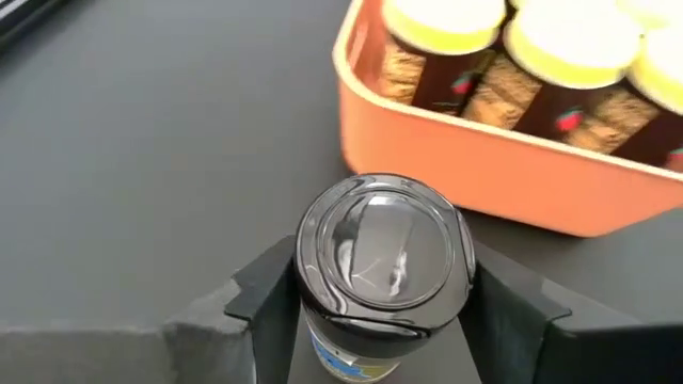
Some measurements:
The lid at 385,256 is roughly 0.043 m across.
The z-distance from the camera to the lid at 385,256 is 0.082 m.
